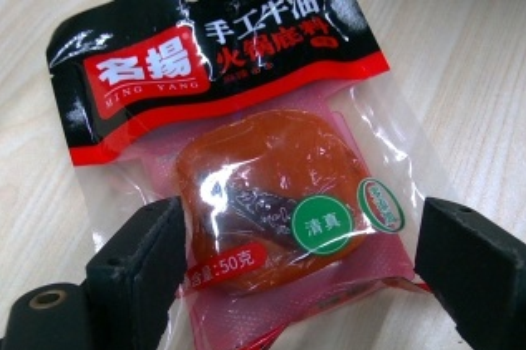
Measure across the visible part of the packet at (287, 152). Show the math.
Actual span ≈ 12.4 cm
Endpoints: (93, 225), (408, 108)
Span in the image = sqrt((408 - 93)^2 + (225 - 108)^2) = 336 px
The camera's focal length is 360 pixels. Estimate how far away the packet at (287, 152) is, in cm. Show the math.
Depth = focal length * actual span / span in the image = 360 * 12.4 / 336 = 13.3 cm
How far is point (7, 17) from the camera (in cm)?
15.6
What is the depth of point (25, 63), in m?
0.148
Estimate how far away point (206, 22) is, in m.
0.135
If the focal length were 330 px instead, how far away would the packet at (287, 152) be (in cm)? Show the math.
Depth = focal length * actual span / span in the image = 330 * 12.4 / 336 = 12.2 cm
